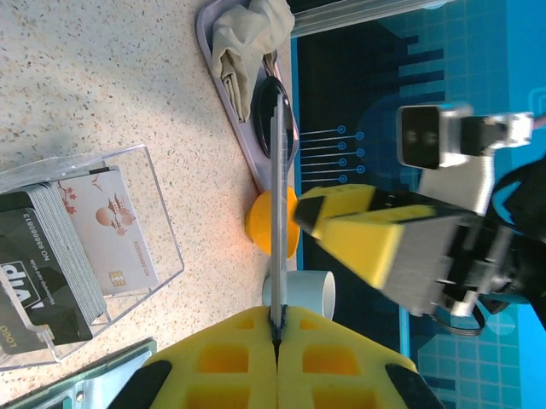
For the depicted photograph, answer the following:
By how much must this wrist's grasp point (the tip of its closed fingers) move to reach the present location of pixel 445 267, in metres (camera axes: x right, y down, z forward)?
(0.096, 0.001, 0.092)

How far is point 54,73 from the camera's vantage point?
9.28 inches

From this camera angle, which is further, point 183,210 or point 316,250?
point 316,250

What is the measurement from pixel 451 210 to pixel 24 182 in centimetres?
22.8

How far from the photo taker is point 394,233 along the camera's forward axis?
163mm

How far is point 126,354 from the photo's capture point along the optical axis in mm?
281

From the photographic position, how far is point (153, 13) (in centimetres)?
33.0

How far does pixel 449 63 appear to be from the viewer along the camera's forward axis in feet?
2.175

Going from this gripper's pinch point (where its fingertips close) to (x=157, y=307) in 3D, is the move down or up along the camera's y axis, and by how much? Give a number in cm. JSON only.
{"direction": "down", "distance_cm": 6.7}

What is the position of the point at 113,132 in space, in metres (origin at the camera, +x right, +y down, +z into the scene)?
(-0.136, -0.061, 0.281)

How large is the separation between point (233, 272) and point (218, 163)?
15.0cm

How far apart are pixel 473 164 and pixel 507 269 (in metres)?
0.083

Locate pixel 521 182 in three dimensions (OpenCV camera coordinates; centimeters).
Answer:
(17.8, -1.5, 23.4)

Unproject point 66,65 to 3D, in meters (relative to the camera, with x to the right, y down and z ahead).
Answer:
(-0.154, -0.103, 0.244)

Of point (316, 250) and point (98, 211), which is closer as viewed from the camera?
point (98, 211)

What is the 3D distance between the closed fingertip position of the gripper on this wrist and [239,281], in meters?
0.391

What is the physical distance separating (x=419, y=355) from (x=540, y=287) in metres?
0.518

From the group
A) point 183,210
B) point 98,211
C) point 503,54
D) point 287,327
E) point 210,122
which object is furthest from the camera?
point 503,54

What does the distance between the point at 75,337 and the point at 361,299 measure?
0.632 metres

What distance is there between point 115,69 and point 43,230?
0.175 metres

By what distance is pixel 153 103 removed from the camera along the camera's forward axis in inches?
12.84

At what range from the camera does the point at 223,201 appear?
1.448 feet

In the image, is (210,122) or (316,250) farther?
(316,250)

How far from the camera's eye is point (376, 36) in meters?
0.719

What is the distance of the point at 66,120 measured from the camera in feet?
0.798

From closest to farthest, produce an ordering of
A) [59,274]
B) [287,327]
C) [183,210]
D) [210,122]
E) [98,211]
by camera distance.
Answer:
[287,327], [59,274], [98,211], [183,210], [210,122]

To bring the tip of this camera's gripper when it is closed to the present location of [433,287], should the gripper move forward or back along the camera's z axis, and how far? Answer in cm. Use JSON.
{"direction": "forward", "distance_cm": 8.9}
